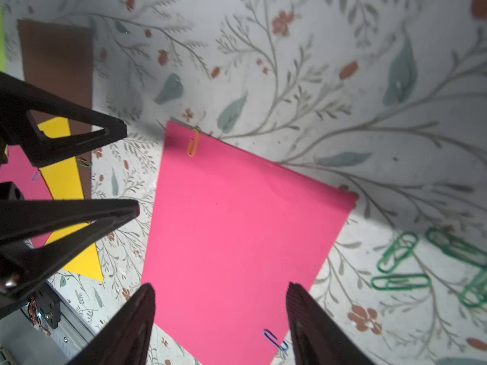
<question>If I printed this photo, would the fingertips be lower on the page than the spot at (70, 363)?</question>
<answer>No.</answer>
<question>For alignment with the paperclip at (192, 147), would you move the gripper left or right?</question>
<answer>Left.</answer>
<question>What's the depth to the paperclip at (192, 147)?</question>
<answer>The depth is 17.0 centimetres.</answer>
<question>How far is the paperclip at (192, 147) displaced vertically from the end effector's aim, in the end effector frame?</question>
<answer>Should be 3.4 centimetres up.</answer>
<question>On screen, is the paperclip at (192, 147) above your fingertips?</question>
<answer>Yes.</answer>
